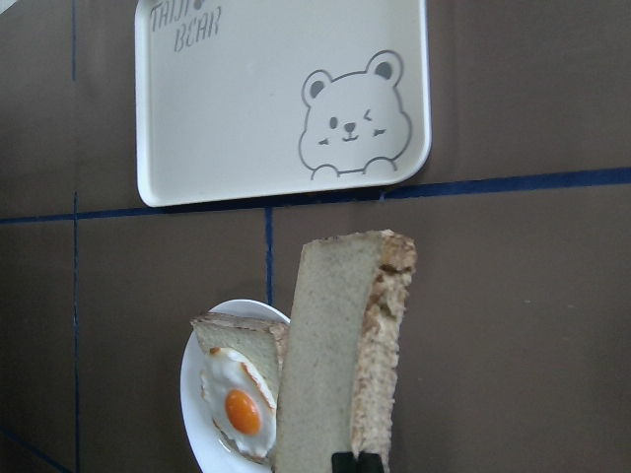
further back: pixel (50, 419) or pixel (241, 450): pixel (50, 419)
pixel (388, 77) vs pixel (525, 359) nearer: pixel (525, 359)
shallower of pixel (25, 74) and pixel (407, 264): pixel (407, 264)
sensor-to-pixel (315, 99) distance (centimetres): 40.4
